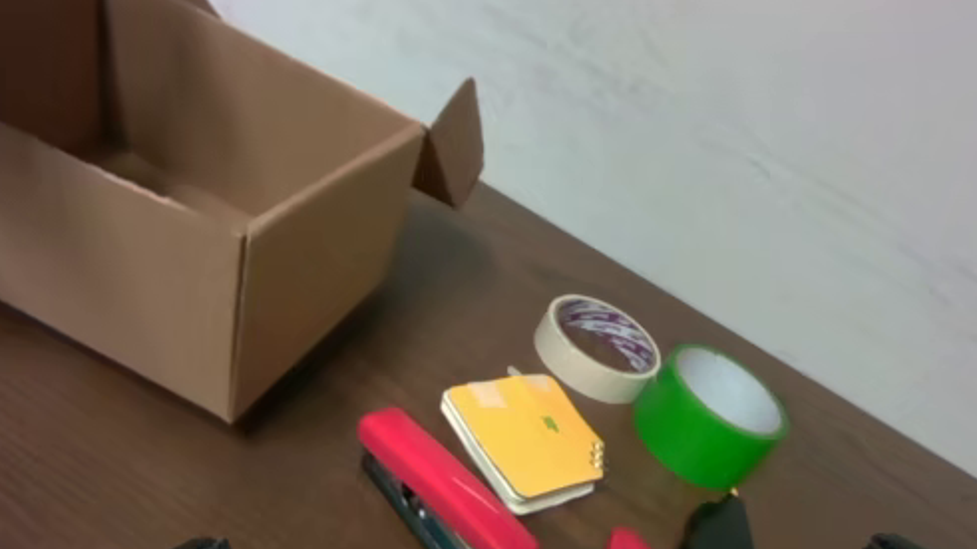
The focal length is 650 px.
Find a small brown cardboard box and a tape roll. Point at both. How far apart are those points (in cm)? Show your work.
Small brown cardboard box: pixel (253, 170), depth ≈ 37.4 cm
Tape roll: pixel (727, 432), depth ≈ 38.4 cm
Offset across the image ≈ 31.7 cm
Depth offset = 38.4 − 37.4 = 1.0 cm
Total distance = √(offset across the image² + depth offset²) = √(31.7² + 1.0²) = 31.7 cm
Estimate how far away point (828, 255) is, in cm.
56.2
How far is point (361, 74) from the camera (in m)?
0.63
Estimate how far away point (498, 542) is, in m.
0.27
